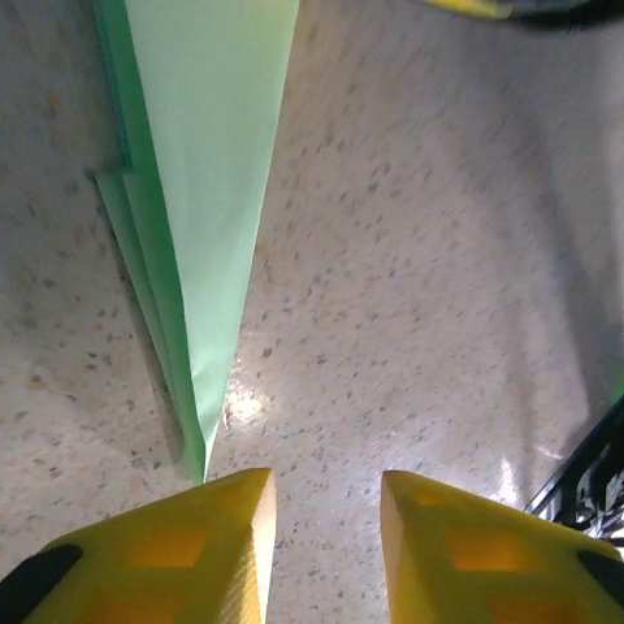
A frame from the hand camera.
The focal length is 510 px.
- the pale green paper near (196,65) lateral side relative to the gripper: left
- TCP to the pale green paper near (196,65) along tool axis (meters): 0.081
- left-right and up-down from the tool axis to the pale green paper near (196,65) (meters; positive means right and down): (-0.036, -0.070)
